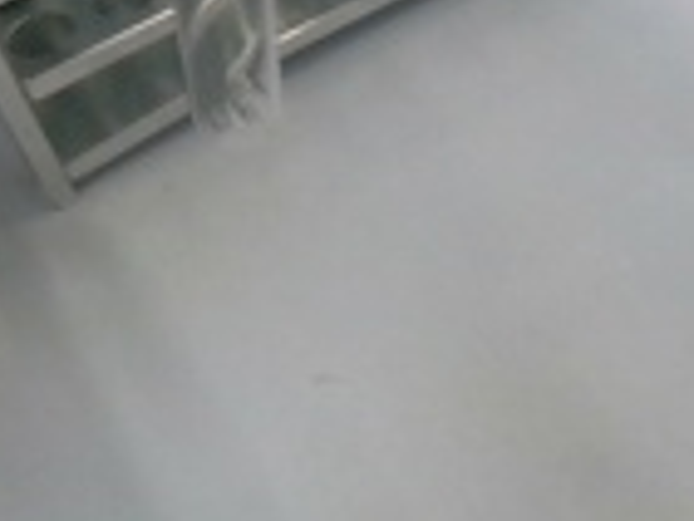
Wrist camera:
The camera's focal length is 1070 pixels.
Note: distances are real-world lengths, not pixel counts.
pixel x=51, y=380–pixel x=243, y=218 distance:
63mm
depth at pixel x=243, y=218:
282mm
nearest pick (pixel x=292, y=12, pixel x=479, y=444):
pixel x=479, y=444
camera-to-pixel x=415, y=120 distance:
295mm
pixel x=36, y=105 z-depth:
274mm
